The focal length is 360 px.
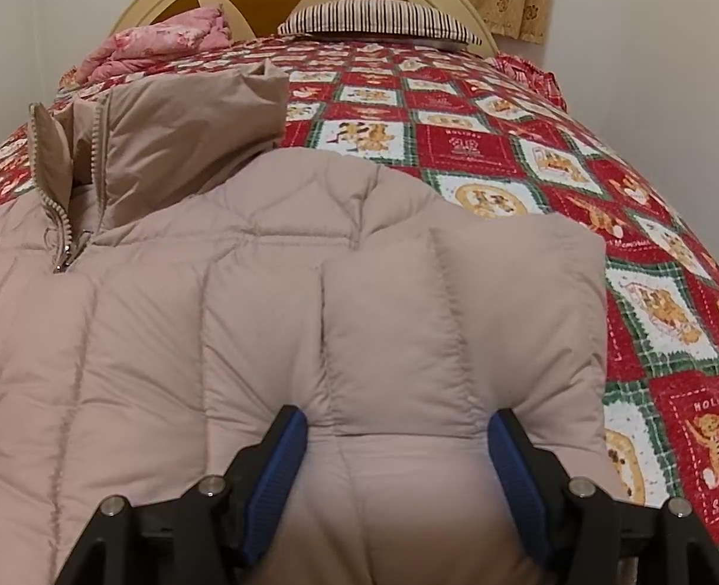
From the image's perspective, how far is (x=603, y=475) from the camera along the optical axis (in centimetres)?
7.6

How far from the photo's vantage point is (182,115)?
0.526 feet

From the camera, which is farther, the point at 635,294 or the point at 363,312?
the point at 635,294

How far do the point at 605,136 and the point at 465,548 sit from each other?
66.02 inches

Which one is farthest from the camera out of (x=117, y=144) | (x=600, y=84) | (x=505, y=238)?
(x=600, y=84)

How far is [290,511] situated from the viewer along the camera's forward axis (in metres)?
0.07

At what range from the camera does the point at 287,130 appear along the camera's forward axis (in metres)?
0.29

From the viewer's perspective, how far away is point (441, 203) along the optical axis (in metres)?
0.18

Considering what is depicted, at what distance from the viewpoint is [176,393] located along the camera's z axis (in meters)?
0.09

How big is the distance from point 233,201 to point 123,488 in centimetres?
14.9

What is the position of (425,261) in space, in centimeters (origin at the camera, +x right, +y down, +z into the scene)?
(2.0, -1.0, 11.3)

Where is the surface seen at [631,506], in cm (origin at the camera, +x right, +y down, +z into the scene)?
(6.2, 4.8, 5.5)

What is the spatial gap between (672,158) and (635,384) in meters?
1.28

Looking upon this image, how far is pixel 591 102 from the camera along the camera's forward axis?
1196mm

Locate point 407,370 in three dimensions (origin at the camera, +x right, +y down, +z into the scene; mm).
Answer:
(13, 21, 97)

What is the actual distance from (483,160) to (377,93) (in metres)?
0.23

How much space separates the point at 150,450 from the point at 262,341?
1.83 inches

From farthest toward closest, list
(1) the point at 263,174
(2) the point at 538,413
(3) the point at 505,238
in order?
(1) the point at 263,174 → (3) the point at 505,238 → (2) the point at 538,413

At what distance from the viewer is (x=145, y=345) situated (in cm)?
9.9

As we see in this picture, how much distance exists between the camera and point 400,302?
4.24 inches

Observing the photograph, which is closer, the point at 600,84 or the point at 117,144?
the point at 117,144

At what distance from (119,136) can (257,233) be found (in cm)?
10.0

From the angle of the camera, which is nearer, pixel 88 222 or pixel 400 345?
pixel 400 345
